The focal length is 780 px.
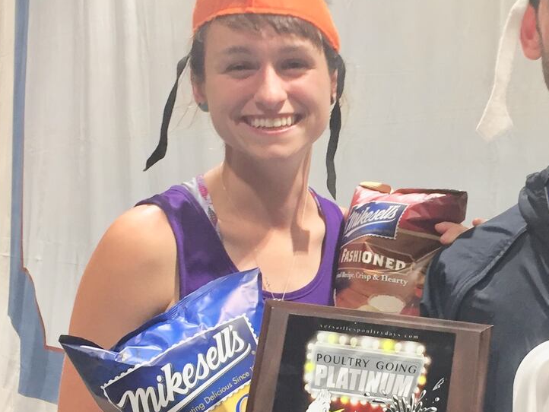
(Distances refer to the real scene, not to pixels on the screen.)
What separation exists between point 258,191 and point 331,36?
0.21 meters

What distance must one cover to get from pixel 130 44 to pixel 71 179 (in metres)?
0.59

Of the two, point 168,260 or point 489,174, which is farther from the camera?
point 489,174

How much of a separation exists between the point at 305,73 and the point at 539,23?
28 centimetres

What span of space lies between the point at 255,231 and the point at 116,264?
16 cm

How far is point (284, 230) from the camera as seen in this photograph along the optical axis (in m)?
0.94

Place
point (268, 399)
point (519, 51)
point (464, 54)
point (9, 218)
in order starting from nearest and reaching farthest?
point (268, 399) → point (519, 51) → point (464, 54) → point (9, 218)

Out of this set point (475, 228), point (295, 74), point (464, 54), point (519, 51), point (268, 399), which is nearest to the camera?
point (268, 399)

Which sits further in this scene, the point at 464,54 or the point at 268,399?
the point at 464,54

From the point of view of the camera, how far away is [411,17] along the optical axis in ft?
4.85

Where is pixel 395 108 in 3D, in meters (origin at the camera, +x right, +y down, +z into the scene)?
(0.23, -0.19, 1.49)

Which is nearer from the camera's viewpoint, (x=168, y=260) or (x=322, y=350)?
(x=322, y=350)

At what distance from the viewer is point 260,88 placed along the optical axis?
0.89 m

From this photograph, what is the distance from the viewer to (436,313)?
0.74 metres

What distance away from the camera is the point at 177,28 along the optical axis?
88.8 inches

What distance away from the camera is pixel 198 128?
2.10 m

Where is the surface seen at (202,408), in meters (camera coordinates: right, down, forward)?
(-0.06, 0.18, 0.70)

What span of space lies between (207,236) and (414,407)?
0.36 metres

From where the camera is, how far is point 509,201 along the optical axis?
126cm

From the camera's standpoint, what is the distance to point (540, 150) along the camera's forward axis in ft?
3.91

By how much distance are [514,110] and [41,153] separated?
2.10m

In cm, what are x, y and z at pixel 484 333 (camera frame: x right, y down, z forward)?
(17, 11, 62)

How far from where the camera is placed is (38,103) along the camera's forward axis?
9.64 ft
